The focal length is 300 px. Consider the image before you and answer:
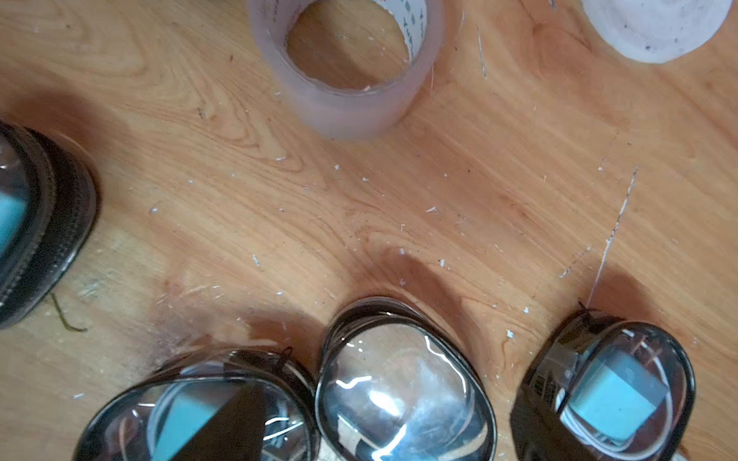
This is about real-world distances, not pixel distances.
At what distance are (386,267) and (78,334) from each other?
169 millimetres

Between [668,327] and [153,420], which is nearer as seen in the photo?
[153,420]

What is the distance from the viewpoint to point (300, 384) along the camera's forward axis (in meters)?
0.174

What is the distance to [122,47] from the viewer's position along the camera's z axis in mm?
181

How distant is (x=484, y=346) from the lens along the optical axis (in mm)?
192

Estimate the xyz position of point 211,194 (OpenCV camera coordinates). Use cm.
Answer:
(-8.9, -1.9, 18.2)

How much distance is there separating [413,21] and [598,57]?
0.142 metres

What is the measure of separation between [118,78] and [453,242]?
0.212m

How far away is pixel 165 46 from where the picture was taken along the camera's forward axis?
0.183 m

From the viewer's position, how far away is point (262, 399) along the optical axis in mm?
85

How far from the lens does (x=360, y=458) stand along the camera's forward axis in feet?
0.489

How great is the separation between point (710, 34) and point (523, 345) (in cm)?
25.0

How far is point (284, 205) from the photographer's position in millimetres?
185

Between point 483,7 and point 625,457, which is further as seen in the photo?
point 483,7

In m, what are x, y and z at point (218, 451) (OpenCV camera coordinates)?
(-0.030, 0.042, 0.064)

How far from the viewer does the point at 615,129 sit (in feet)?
0.670

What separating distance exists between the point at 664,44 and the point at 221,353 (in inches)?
13.49

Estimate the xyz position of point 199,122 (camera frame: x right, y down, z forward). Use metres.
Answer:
(-0.097, -0.058, 0.183)

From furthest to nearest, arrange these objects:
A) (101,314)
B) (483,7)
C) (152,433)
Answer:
(483,7) > (101,314) > (152,433)

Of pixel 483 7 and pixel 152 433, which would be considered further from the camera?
pixel 483 7

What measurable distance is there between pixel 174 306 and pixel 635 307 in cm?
29.7

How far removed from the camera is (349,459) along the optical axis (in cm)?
14.8

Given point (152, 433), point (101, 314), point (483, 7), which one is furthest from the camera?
point (483, 7)
